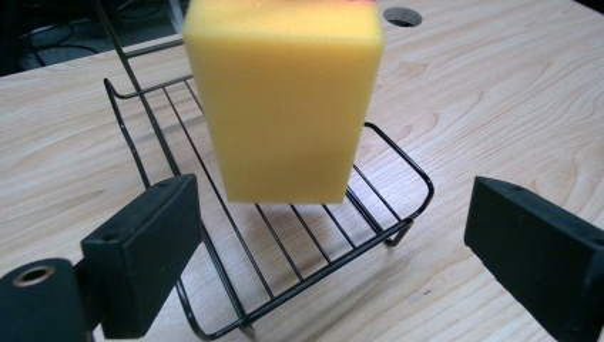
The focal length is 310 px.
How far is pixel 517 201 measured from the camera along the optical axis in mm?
77

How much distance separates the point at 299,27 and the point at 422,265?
171 mm

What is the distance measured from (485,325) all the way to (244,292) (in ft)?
0.485

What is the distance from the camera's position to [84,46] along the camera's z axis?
142.1 cm

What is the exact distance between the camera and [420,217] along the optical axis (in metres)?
0.226

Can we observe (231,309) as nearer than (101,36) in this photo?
Yes

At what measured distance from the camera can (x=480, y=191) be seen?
0.290 feet

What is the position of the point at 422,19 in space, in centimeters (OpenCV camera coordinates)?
(15.1, -19.2, 38.7)

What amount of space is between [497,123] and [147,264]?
313 mm

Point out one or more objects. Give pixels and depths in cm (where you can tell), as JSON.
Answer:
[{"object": "yellow sponge", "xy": [285, 99], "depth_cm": 12.1}, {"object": "black wire rack", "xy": [413, 170]}]

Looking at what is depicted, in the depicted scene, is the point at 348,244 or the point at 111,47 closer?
the point at 348,244

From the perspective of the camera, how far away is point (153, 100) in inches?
11.17

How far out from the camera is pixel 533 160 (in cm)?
26.2

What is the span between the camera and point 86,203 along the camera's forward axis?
221 mm

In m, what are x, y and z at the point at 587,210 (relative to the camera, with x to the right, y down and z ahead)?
(0.220, 0.030, 0.236)

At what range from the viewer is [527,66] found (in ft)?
1.112

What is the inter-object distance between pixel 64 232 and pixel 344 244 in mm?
190

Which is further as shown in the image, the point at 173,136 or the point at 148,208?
the point at 173,136
